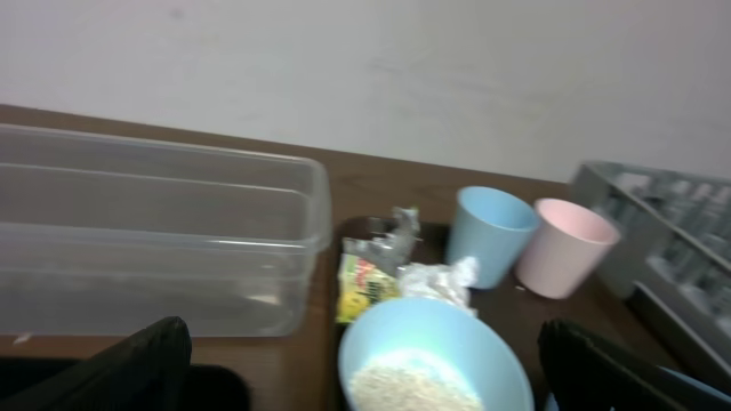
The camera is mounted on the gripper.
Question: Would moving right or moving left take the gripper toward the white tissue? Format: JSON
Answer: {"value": "right"}

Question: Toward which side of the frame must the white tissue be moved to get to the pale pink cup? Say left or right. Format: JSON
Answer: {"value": "right"}

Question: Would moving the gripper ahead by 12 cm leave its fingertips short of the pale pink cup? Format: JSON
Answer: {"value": true}

